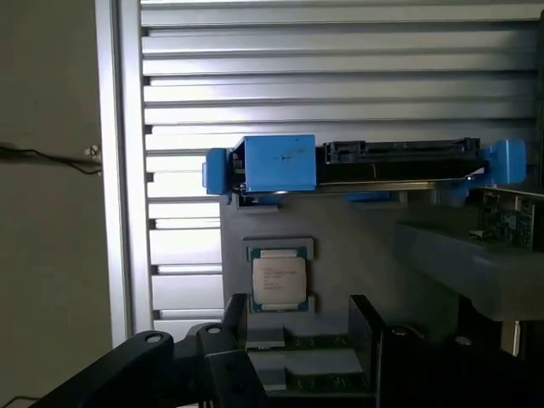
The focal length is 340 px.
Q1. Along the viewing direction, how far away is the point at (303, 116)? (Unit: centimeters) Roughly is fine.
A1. 28 centimeters

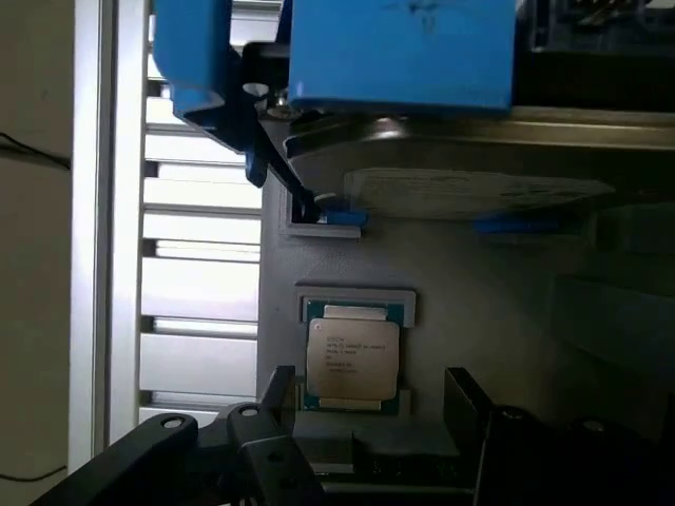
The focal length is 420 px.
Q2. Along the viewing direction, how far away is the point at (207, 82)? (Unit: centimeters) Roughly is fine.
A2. 4 centimeters

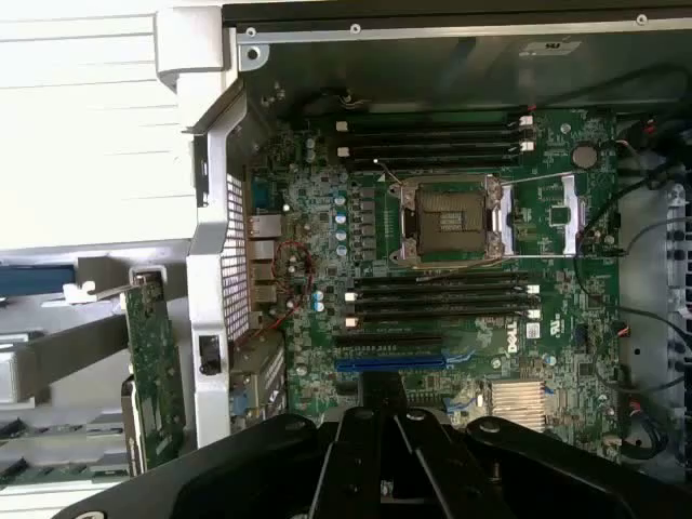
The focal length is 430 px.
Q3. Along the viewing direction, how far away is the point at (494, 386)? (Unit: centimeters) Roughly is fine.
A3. 36 centimeters

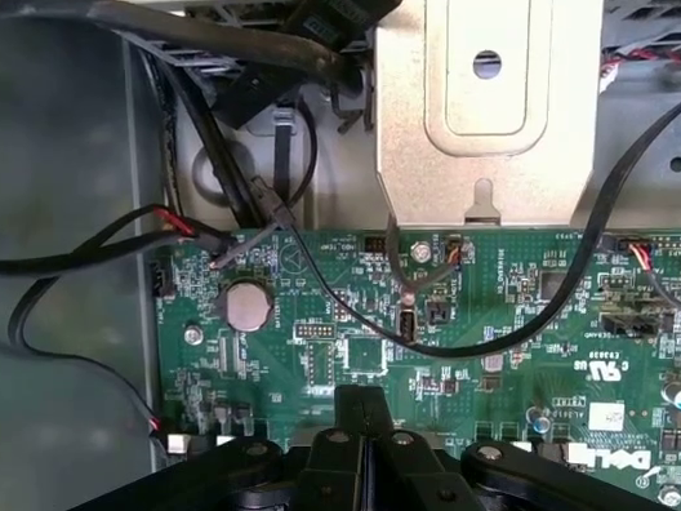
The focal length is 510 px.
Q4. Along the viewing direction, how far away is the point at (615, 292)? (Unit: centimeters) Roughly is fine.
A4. 20 centimeters

